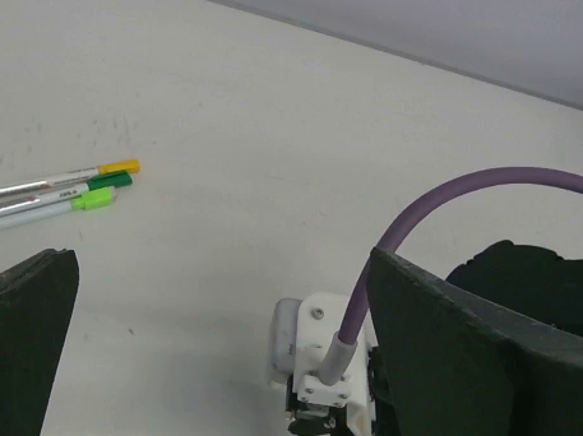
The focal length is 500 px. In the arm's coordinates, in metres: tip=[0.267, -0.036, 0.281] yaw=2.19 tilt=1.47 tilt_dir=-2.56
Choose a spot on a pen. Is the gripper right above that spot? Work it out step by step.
Pen: at (63, 180)
Where the gripper would land: (93, 413)
Gap right in the picture ≈ -0.055 m
Gap up in the picture ≈ 0.181 m
Picture right, in the arm's axes = (cos(yaw), sin(yaw)) = (cos(2.19), sin(2.19)) = (-0.580, 0.814)
Picture up, in the arm's axes = (-sin(yaw), cos(yaw)) = (-0.814, -0.580)
Move = gap right × picture right + gap up × picture up = -0.055 × (-0.580, 0.814) + 0.181 × (-0.814, -0.580) = (-0.115, -0.150) m
Goal = tip + move = (0.267, -0.036) + (-0.115, -0.150) = (0.152, -0.186) m
Distance to move = √((-0.115)² + (-0.150)²) = 0.189 m
Lined up (within 0.02 m)? 0.189 ≥ 0.02, so no
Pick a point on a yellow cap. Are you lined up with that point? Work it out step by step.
Yellow cap: at (132, 165)
Where the gripper would land: (93, 413)
Gap right in the picture ≈ 0.001 m
Gap up in the picture ≈ 0.212 m
Picture right, in the arm's axes = (cos(yaw), sin(yaw)) = (cos(2.19), sin(2.19)) = (-0.580, 0.814)
Picture up, in the arm's axes = (-sin(yaw), cos(yaw)) = (-0.814, -0.580)
Move = gap right × picture right + gap up × picture up = 0.001 × (-0.580, 0.814) + 0.212 × (-0.814, -0.580) = (-0.173, -0.122) m
Goal = tip + move = (0.267, -0.036) + (-0.173, -0.122) = (0.094, -0.158) m
Distance to move = √((-0.173)² + (-0.122)²) = 0.212 m
Lined up (within 0.02 m)? 0.212 ≥ 0.02, so no
